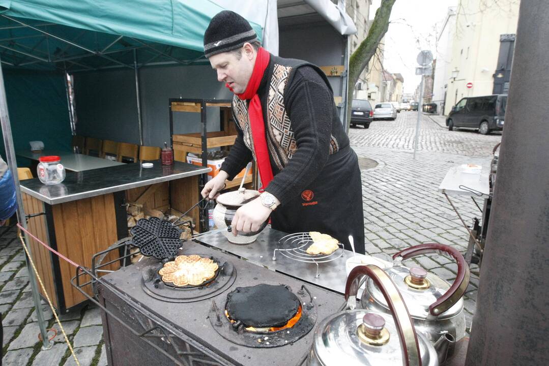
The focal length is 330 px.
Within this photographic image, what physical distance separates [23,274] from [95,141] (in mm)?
4494

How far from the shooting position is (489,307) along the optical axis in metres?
0.62

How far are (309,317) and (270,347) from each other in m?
0.19

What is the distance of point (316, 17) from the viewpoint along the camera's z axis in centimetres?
548

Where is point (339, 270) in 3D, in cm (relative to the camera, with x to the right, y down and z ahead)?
(31, 41, 158)

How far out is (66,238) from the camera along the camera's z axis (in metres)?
2.76

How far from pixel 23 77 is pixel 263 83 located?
296 inches

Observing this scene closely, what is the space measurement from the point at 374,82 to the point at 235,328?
4772cm

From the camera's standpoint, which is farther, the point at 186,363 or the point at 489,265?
the point at 186,363

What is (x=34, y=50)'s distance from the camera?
5.45 meters

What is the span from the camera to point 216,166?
4.24 meters

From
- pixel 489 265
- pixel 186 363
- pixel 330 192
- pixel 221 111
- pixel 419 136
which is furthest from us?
pixel 419 136

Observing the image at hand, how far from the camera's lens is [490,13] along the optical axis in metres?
21.6

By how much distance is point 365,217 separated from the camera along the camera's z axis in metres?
5.28

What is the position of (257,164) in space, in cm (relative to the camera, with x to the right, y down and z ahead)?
(-10, -11, 201)

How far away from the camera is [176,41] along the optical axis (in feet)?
9.96

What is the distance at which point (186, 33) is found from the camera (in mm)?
3105

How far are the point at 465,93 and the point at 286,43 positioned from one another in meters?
23.0

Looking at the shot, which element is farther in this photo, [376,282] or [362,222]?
[362,222]

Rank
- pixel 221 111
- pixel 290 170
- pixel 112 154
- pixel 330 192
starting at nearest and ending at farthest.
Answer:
pixel 290 170 → pixel 330 192 → pixel 221 111 → pixel 112 154

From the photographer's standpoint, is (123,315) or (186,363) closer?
(186,363)

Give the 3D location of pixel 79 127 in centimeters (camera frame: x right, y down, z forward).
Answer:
(-489, -139, 833)

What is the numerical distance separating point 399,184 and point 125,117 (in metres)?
6.10
